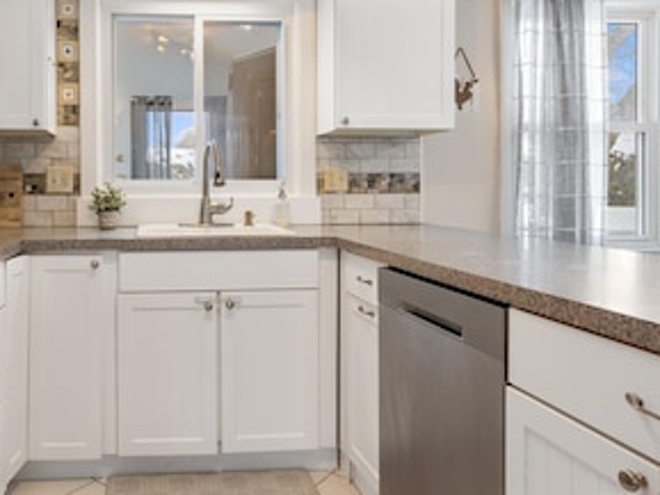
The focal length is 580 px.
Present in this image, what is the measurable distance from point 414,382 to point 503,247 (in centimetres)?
51

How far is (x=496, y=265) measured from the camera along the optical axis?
148cm

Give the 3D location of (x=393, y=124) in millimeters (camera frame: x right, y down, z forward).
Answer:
(254, -563, 2697)

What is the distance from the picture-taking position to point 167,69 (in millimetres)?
2737

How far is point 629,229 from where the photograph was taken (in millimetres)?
3600

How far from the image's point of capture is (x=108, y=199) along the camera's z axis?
2451mm

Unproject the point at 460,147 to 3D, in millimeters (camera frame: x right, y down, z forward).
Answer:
(629, -535, 3204)

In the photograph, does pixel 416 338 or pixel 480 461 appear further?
pixel 416 338

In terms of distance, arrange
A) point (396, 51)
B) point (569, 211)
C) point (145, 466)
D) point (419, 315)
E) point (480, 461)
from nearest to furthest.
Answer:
point (480, 461) → point (419, 315) → point (145, 466) → point (396, 51) → point (569, 211)

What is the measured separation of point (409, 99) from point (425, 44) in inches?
10.0

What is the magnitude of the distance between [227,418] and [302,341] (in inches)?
16.3

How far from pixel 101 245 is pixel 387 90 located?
1.45 metres

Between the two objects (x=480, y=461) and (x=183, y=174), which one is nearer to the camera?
(x=480, y=461)

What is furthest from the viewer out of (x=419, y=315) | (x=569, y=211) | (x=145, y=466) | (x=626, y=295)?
(x=569, y=211)

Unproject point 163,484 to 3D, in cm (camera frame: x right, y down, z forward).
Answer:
(-64, 88, 211)

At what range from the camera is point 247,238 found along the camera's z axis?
7.20 feet

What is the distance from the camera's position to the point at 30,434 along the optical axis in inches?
78.9

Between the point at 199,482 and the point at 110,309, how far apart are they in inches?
28.9

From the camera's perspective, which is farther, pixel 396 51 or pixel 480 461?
pixel 396 51

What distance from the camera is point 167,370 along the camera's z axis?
2129mm

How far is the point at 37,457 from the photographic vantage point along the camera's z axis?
2.01m

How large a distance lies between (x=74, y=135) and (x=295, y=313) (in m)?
1.35

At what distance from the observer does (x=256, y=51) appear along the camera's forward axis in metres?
2.85
